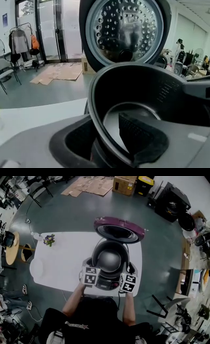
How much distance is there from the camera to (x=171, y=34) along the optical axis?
2167mm

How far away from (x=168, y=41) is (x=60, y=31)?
383.8 centimetres

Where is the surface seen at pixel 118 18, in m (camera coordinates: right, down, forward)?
(0.033, -0.160, 0.163)

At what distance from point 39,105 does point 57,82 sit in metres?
0.694

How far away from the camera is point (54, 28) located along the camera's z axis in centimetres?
197.5

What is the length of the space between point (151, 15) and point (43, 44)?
10.609 ft

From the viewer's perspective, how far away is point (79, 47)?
8.158 feet

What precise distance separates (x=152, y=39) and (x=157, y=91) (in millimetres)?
180

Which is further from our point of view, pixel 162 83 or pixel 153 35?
pixel 153 35

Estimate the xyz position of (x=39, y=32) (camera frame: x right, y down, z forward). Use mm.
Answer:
(-2212, -1663, 1920)

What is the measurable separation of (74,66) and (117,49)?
8.361 feet

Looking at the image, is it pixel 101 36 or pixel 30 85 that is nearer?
pixel 101 36

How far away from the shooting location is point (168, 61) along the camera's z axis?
211.9 cm

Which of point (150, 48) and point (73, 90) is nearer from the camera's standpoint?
point (150, 48)

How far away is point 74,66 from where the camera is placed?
2.499 m

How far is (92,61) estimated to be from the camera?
21.5 cm

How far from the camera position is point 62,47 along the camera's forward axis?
2.374 m

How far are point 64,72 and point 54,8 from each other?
2025mm

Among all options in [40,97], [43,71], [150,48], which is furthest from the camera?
[43,71]

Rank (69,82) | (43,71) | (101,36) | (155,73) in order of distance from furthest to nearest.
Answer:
(43,71) > (69,82) > (101,36) > (155,73)

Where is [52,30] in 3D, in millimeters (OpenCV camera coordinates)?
(-1674, -1667, 1993)

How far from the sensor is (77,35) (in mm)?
2244

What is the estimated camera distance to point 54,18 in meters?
1.782
